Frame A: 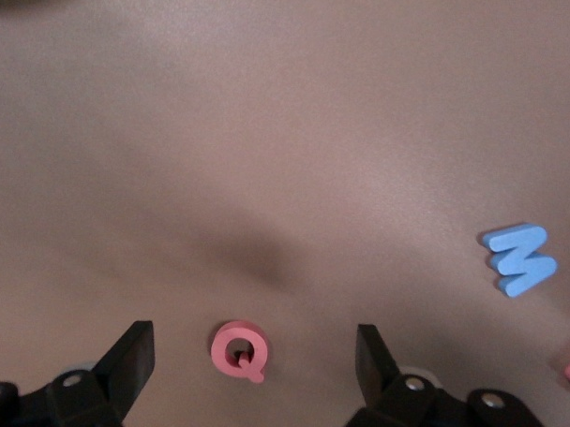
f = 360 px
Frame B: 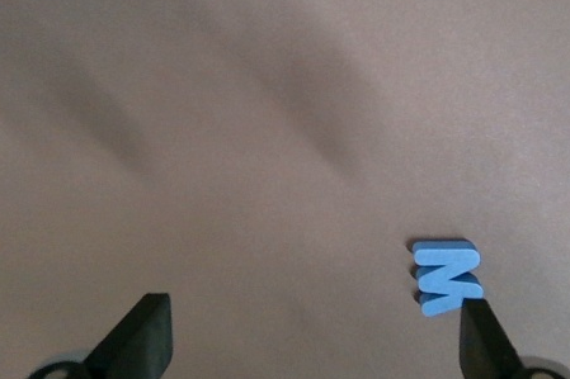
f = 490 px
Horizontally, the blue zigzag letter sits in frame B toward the right.
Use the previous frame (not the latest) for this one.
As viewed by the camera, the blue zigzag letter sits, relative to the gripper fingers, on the right.
